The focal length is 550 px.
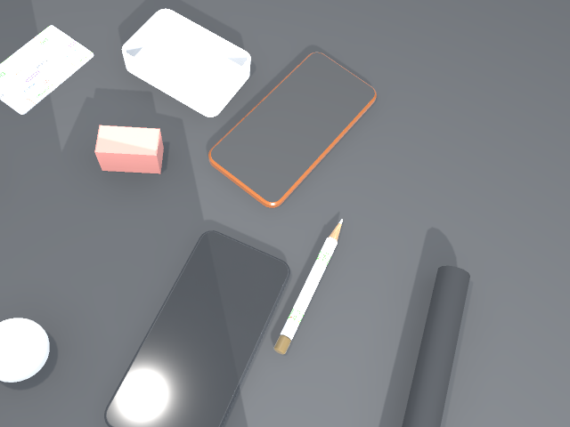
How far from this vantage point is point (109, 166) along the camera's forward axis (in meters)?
0.445

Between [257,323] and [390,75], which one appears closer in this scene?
[257,323]

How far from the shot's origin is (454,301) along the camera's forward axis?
1.337 feet

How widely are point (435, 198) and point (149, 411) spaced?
28.2cm

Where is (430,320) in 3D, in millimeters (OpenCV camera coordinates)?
(107, 79, 406)

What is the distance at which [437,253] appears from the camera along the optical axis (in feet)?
1.477

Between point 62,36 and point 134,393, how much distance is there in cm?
32.7

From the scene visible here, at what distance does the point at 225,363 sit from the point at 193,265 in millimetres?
77

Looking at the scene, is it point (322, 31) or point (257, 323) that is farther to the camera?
point (322, 31)

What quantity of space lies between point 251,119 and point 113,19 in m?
0.172

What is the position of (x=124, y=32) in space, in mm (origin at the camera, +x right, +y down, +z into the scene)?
(-149, -169, 514)

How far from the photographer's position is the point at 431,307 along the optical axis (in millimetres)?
413

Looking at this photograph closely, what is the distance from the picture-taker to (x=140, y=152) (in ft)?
1.401

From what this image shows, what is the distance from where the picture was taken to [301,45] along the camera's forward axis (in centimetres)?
52.8

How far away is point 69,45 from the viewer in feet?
1.641

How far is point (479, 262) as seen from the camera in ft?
1.478

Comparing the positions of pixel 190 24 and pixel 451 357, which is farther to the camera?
pixel 190 24
